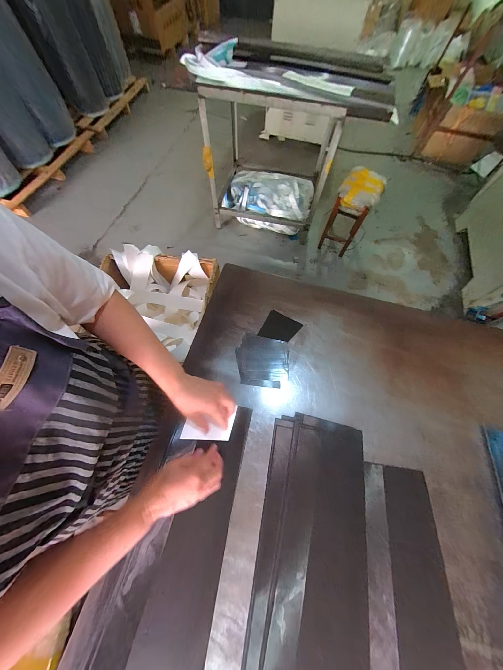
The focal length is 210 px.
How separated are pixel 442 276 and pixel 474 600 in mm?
1807

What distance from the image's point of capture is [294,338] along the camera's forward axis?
56.8cm

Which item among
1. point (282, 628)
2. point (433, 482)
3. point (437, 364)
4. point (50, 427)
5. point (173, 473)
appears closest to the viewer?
point (50, 427)

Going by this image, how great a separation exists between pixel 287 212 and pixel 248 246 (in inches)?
15.23

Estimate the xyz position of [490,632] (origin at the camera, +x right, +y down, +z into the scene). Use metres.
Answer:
(0.409, 0.510, 0.364)

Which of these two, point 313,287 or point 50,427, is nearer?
point 50,427

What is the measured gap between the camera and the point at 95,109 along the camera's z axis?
1832 millimetres

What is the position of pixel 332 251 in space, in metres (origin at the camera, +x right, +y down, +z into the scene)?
(0.635, -0.655, 1.667)

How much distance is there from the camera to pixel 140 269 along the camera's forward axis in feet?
2.77

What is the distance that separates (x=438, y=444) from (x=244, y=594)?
490mm

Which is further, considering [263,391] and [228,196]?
[228,196]

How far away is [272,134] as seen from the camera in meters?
2.04

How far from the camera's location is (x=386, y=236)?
1.72m

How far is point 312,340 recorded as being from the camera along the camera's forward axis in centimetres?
57.1

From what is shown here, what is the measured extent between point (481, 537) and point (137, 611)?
0.64m

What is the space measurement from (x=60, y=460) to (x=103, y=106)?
2.86 m

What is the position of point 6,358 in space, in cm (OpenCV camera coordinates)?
(-20.7, 2.0, 18.0)

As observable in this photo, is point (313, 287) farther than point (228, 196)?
No

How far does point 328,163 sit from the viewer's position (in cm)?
120.2

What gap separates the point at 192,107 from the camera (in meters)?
1.94

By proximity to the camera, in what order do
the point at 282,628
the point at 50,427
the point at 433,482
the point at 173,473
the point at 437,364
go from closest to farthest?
1. the point at 50,427
2. the point at 173,473
3. the point at 282,628
4. the point at 433,482
5. the point at 437,364

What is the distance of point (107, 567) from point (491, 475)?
2.336 ft

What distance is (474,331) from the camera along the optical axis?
60.3cm
